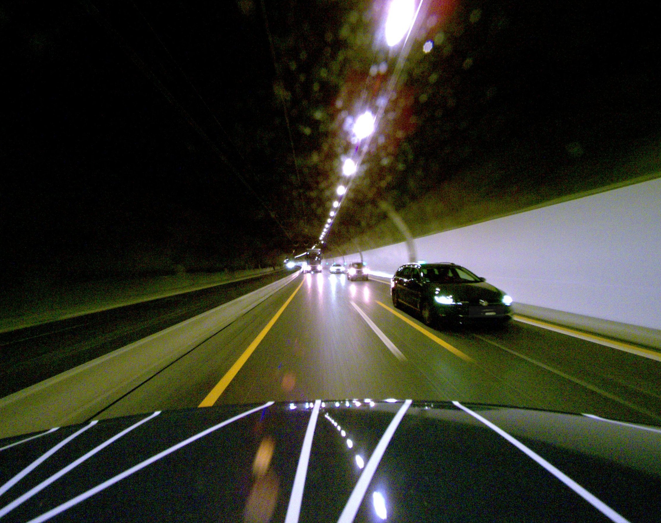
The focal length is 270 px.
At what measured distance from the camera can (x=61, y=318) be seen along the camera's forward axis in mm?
8544

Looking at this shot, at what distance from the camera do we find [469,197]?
10.9 m

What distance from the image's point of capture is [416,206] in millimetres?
15512

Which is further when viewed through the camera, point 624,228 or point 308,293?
point 308,293

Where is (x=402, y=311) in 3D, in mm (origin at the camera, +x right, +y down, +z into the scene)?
(2163, 1507, 8199)

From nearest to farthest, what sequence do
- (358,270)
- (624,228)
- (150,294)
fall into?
1. (624,228)
2. (150,294)
3. (358,270)

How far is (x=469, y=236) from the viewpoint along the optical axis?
1234 cm

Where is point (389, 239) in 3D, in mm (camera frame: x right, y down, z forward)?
(5191, -1950, 23926)

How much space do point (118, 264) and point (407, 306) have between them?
13713 mm

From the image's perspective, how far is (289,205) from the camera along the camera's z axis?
29474mm

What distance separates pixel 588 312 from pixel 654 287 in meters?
1.39

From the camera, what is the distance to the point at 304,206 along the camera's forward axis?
29.9 m

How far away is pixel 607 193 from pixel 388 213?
13.9m

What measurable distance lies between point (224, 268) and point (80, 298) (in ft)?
57.1

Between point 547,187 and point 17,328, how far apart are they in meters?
15.5

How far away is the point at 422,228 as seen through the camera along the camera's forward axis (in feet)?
55.1

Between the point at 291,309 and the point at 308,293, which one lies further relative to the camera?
the point at 308,293

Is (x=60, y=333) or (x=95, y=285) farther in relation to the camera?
(x=95, y=285)

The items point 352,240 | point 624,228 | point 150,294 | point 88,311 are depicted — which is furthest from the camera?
point 352,240

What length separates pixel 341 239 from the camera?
1926 inches

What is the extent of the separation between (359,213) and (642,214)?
20.4 metres

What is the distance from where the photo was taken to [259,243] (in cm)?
4131

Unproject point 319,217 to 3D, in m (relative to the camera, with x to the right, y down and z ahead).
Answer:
(-1.59, -6.29, 38.42)
